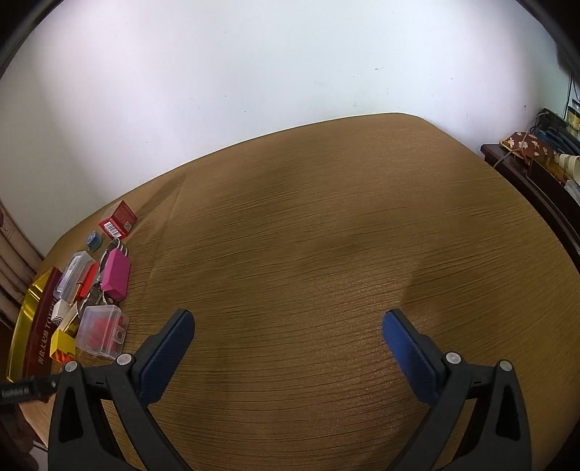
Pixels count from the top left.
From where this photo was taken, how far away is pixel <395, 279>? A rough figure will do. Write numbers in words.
Fifteen centimetres
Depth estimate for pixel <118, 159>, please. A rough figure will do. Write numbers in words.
Thirty-nine centimetres
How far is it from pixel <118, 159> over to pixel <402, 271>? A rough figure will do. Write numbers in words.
Sixty centimetres
